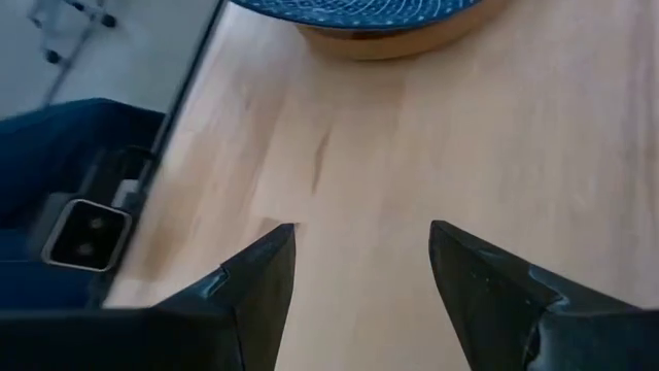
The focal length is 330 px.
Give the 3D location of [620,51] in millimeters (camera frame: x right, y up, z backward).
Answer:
(157, 72, -177)

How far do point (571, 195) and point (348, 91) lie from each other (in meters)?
0.147

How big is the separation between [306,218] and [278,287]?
12.9 centimetres

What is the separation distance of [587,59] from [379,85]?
11.7 centimetres

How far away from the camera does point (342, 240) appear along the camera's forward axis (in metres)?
0.198

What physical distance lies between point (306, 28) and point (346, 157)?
3.88 inches

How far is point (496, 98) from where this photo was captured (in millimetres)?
194

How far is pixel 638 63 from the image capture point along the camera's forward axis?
0.172 metres

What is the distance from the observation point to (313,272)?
7.80 inches

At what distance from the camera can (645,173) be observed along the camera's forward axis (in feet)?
0.506

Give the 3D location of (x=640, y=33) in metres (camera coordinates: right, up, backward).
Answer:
(0.167, 0.081, -0.176)

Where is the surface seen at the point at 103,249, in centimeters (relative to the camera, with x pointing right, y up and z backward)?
(-15.1, -4.3, -22.2)

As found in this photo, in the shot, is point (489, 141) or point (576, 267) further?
point (489, 141)

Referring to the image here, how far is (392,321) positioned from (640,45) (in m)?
0.195

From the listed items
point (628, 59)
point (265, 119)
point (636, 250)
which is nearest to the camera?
point (636, 250)

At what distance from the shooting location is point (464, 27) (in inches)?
8.43

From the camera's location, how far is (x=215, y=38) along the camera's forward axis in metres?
0.313

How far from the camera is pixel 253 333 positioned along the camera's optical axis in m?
0.068

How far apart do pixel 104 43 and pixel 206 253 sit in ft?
5.738

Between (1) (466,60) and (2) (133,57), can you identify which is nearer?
(1) (466,60)

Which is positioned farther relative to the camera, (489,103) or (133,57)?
(133,57)

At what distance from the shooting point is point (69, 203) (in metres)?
0.202

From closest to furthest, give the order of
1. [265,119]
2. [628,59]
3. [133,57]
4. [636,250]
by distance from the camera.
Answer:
[636,250] → [628,59] → [265,119] → [133,57]
